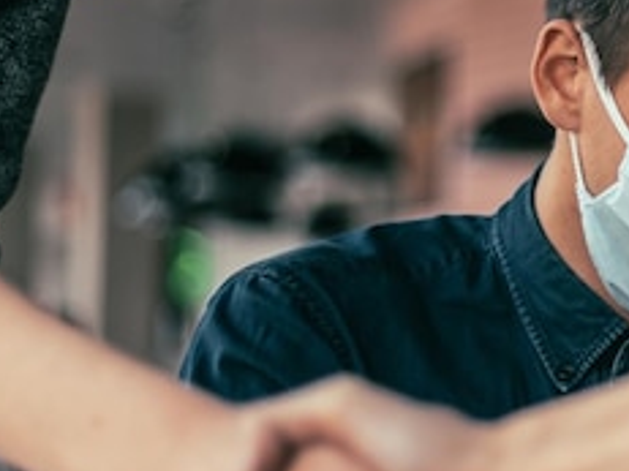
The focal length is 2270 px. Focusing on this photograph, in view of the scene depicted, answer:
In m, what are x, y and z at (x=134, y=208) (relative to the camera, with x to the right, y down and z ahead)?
(-1.56, -0.24, 20.06)

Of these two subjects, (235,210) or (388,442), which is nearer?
(388,442)

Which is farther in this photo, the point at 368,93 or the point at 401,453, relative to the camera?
the point at 368,93

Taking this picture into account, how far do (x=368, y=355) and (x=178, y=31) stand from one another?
17.5 meters

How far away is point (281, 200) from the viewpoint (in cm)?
2099

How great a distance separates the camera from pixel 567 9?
6.09ft

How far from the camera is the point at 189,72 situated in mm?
22599

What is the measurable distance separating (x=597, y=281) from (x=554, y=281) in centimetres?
4

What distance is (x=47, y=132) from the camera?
2971cm

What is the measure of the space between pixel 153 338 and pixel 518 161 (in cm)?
995

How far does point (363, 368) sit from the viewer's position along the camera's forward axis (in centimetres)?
168

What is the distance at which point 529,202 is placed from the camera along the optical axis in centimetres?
182

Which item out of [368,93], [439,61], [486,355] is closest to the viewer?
[486,355]

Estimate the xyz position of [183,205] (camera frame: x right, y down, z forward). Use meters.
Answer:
(-1.03, -0.24, 18.21)

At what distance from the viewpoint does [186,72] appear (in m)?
22.6

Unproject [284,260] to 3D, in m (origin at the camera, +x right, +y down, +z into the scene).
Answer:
(-0.02, 0.02, 1.74)

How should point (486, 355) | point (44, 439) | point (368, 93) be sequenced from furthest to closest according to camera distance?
point (368, 93) → point (486, 355) → point (44, 439)

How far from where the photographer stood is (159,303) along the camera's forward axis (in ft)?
76.6

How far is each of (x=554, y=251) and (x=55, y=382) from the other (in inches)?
35.9

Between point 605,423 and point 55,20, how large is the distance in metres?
0.56

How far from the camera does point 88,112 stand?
23766 millimetres

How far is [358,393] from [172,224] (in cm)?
1843

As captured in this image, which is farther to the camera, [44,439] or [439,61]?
[439,61]
